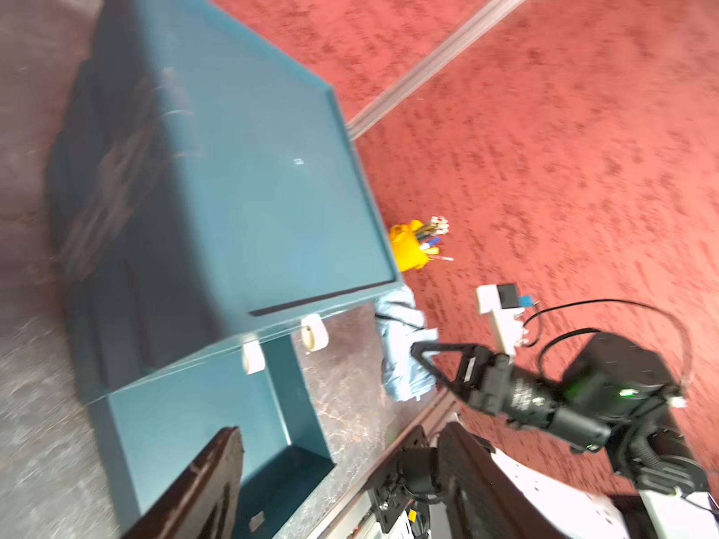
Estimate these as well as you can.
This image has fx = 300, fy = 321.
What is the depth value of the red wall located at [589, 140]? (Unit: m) ~0.642 m
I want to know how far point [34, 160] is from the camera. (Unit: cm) ~26.6 cm
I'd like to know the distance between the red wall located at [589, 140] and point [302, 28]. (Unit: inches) ~24.2 in
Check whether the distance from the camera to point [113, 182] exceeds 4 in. yes
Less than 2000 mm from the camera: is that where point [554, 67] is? yes
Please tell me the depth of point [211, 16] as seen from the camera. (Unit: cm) ~18.9 cm
